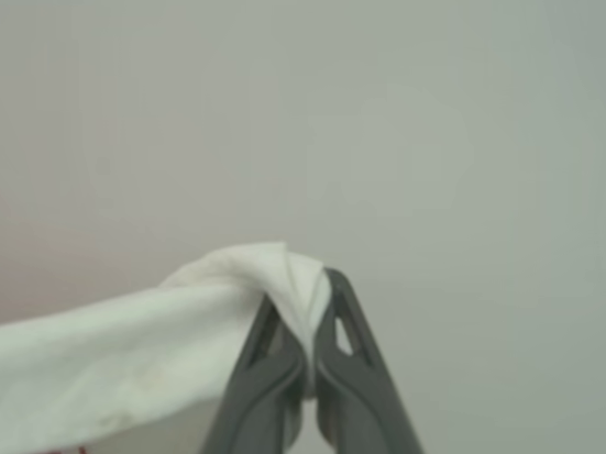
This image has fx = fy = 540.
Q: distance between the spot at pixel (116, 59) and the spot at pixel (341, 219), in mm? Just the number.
186
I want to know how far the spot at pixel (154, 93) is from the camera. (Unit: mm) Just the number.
364
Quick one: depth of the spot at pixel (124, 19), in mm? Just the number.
350
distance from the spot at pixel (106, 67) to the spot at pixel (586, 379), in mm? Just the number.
425
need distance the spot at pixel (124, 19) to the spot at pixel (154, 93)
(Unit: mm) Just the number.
49
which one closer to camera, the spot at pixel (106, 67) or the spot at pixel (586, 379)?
spot at pixel (106, 67)
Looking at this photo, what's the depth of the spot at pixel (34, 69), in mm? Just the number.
360
